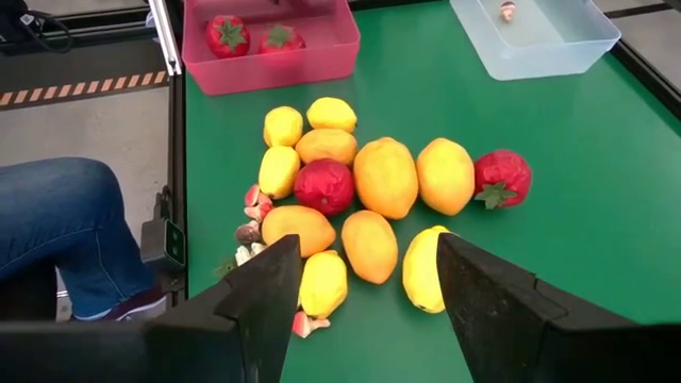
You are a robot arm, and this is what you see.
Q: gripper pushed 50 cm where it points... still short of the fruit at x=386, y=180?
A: no
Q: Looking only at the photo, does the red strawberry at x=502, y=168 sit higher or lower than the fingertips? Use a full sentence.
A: In the photo, the red strawberry at x=502, y=168 appears higher than the fingertips.
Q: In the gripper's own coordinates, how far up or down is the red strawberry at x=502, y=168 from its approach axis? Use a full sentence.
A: The up/down offset of the red strawberry at x=502, y=168 from the tool axis, in the gripper's own frame, is 2.5 in down.
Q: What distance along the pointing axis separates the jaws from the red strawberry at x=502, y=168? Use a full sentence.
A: Measured along the approach axis, the fingertips are short of the red strawberry at x=502, y=168 by 11.6 in.
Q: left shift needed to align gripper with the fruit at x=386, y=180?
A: no
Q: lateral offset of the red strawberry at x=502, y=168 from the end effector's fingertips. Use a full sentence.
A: With respect to the gripper tips, the lateral displacement of the red strawberry at x=502, y=168 is 7.1 in to the right.
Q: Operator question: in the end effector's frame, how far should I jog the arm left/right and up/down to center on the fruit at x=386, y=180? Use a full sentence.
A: The sideways and vertical offset from the gripper's axis to the fruit at x=386, y=180 is 1.7 in to the right and 2.8 in down.
